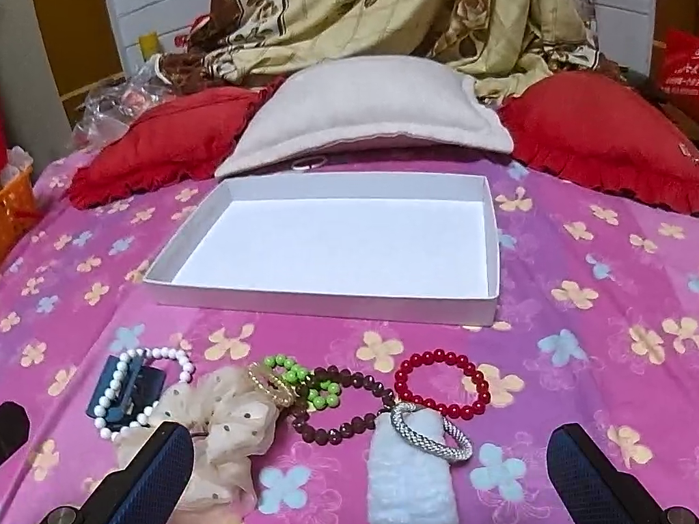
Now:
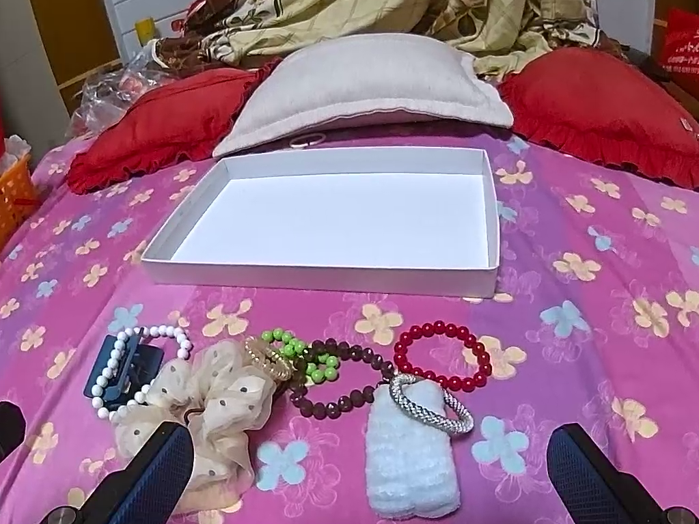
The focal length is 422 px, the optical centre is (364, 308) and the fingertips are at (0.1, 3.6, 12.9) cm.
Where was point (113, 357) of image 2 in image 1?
[115, 378]
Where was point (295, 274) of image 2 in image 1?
[297, 300]
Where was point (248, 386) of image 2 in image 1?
[251, 412]
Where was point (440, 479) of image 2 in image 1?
[440, 505]
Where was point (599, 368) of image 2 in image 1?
[596, 396]
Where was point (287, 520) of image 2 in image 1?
out of view
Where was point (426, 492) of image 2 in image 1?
[425, 518]
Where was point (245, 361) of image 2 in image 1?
[248, 387]
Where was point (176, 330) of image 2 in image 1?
[178, 352]
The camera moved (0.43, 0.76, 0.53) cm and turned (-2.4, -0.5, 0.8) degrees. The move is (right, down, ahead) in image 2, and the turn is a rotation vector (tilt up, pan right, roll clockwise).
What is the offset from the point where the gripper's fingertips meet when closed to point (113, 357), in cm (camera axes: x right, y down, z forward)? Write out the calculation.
Same point in image 1: (115, 378)
Lens distortion: too large to triangulate
Depth by eye ≈ 29.7 cm
Right of the camera ≈ -20.3 cm
Down from the camera ≈ 4.0 cm
Offset = (right, down, depth) − fingertips = (-20.3, 4.0, 29.7) − (0.1, 3.6, 12.9) = (-20.4, 0.4, 16.8) cm
Is that point where the fingertips would close? no
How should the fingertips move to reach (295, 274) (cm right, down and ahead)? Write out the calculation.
Same point in image 1: (297, 300)
Lens distortion: small
Corrected for the turn = (297, 300) rotated by (2.4, 0.5, -0.8) degrees = (300, 283)
Disparity in y = 283 − 274 = 9 px, too small to triangulate
Depth by eye ≈ 34.8 cm
Right of the camera = (x − centre x) × depth / focal length = (295 − 364) × 34.8 / 422 = -5.7 cm
Down from the camera = (y − centre y) × depth / focal length = (274 − 308) × 34.8 / 422 = -2.8 cm
Offset = (right, down, depth) − fingertips = (-5.7, -2.8, 34.8) − (0.1, 3.6, 12.9) = (-5.8, -6.4, 21.9) cm
Is that point where the fingertips would close? no
